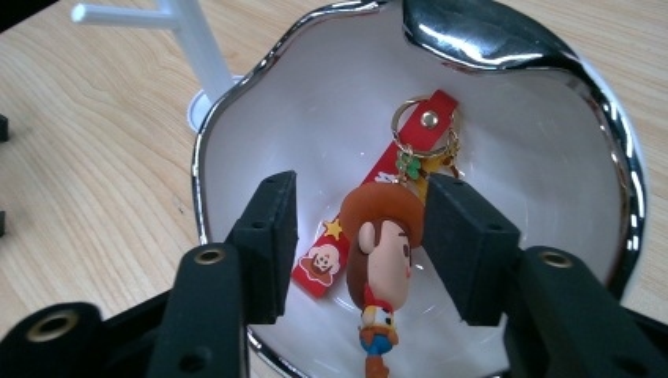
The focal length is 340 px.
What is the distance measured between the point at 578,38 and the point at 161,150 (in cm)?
30.7

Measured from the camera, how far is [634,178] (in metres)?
0.07

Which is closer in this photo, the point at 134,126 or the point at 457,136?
the point at 457,136

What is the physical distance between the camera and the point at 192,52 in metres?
0.19

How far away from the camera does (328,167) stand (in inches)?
6.46

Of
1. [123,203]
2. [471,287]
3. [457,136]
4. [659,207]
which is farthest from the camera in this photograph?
[123,203]

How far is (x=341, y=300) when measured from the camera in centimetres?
15.5

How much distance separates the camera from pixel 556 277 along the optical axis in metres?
0.06

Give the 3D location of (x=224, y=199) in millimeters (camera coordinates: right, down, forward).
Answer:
(-41, 3, 128)

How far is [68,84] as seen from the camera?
29.4 centimetres

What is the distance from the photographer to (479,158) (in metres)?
0.15

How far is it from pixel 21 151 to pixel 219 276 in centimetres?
29.4

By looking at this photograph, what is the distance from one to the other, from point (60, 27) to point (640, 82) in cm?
49.8

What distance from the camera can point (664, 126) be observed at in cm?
19.7

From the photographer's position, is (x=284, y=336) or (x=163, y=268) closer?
(x=284, y=336)

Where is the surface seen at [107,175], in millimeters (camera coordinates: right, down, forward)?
(-155, -10, 235)

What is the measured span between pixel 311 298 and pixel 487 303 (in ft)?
0.29
